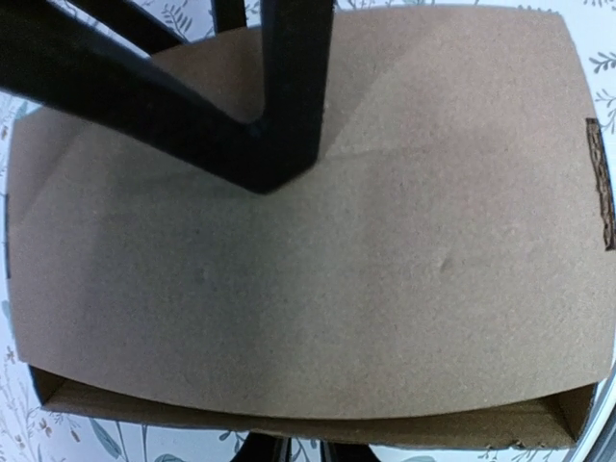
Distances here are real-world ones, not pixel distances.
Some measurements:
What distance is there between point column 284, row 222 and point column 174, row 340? 1.4in
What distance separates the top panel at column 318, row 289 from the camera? 2.4in
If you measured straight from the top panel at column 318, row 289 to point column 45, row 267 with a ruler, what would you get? 3.2in
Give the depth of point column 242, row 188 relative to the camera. 2.6in
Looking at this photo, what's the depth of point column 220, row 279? 2.6in
